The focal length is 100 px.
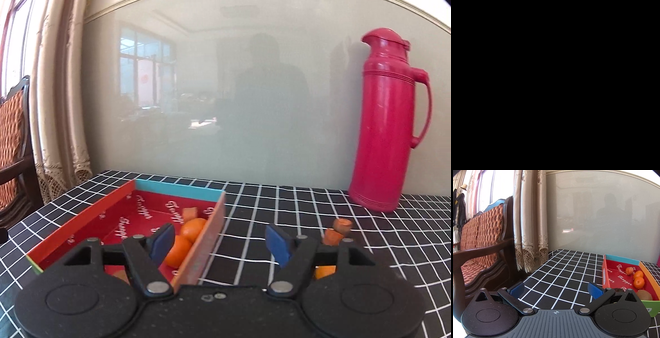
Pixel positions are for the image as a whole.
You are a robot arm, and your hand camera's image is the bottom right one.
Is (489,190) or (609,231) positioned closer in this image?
(609,231)

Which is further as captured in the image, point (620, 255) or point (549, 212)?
point (549, 212)

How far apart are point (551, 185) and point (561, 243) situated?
40.3 centimetres

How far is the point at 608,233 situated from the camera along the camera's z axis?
0.48m

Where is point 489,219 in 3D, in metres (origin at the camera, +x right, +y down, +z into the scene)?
(-0.542, -0.323, 0.602)

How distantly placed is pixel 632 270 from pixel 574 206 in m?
0.46

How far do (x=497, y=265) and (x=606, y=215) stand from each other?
0.75m

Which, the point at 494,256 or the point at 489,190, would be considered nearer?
the point at 494,256

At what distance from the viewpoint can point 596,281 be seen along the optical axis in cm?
27.5

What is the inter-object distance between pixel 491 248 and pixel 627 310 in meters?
0.57

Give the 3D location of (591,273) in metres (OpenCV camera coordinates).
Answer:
(0.120, 0.050, 0.320)

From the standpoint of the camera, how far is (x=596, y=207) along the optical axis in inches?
17.93

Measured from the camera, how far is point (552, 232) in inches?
24.33

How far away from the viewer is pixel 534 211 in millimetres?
507

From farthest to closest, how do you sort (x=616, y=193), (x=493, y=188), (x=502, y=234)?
(x=493, y=188) → (x=502, y=234) → (x=616, y=193)

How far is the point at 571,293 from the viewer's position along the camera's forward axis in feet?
0.77

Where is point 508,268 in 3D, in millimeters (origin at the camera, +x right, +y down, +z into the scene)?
(-330, 61, 615)

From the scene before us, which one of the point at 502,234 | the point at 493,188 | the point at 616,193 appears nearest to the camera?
the point at 616,193

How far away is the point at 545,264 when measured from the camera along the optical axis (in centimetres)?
37.8

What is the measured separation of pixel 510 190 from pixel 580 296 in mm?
1080

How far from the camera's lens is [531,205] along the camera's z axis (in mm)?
469

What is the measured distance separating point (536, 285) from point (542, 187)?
52.1 cm

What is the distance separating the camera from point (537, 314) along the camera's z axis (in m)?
0.06
